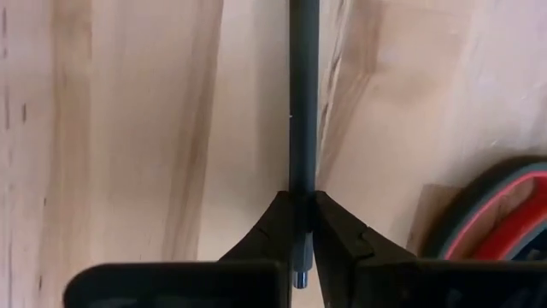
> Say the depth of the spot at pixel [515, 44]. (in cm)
9.9 centimetres
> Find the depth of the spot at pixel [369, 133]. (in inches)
4.1 inches
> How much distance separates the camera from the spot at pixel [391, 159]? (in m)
0.107 metres
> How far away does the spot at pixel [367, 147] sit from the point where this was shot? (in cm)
10.5 centimetres
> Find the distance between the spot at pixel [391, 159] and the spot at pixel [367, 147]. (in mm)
11 millimetres
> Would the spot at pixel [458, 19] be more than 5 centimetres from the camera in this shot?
yes
